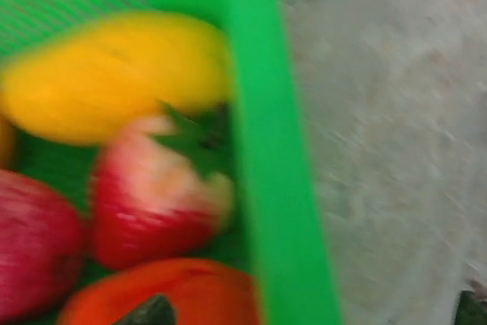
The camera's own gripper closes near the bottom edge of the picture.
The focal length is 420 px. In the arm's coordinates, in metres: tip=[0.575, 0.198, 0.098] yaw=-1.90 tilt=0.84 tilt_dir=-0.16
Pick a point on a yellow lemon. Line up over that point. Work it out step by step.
Yellow lemon: at (109, 72)
Spot straight below the gripper: (313, 316)
Error right in the picture ≈ -0.091 m
Error up in the picture ≈ 0.097 m
Picture right, in the arm's axes = (cos(yaw), sin(yaw)) = (cos(-1.90), sin(-1.90)) = (-0.323, -0.946)
Picture up, in the arm's axes = (-sin(yaw), cos(yaw)) = (0.946, -0.323)
Move = error right * picture right + error up * picture up = -0.091 * (-0.323, -0.946) + 0.097 * (0.946, -0.323) = (0.121, 0.055) m
Target = tip + move = (0.575, 0.198) + (0.121, 0.055) = (0.696, 0.253) m
Length of the move = sqrt(0.121^2 + 0.055^2) = 0.133 m
Lined up already (within 0.02 m)? 0.133 >= 0.02, so no
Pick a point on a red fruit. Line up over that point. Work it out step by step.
Red fruit: at (17, 231)
Spot straight below the gripper: (313, 316)
Error right in the picture ≈ -0.118 m
Error up in the picture ≈ 0.030 m
Picture right, in the arm's axes = (cos(yaw), sin(yaw)) = (cos(-1.90), sin(-1.90)) = (-0.323, -0.946)
Picture up, in the arm's axes = (-sin(yaw), cos(yaw)) = (0.946, -0.323)
Move = error right * picture right + error up * picture up = -0.118 * (-0.323, -0.946) + 0.030 * (0.946, -0.323) = (0.066, 0.102) m
Target = tip + move = (0.575, 0.198) + (0.066, 0.102) = (0.641, 0.300) m
Length of the move = sqrt(0.066^2 + 0.102^2) = 0.121 m
Lined up already (within 0.02 m)? 0.121 >= 0.02, so no
